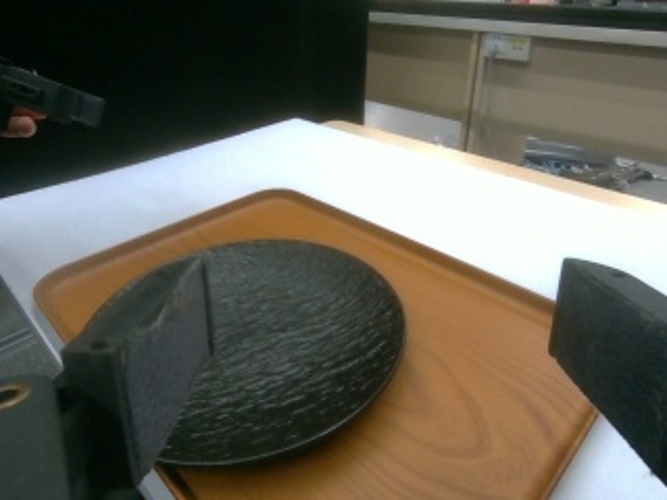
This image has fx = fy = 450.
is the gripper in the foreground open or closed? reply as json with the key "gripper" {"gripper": "open"}
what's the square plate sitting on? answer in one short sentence the plate is actually round, and it's sitting on a brown tray.
Does the spot at column 351, row 82 sit beyond the 0.6m mark from the camera? True or false? True.
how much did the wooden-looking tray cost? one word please unknown
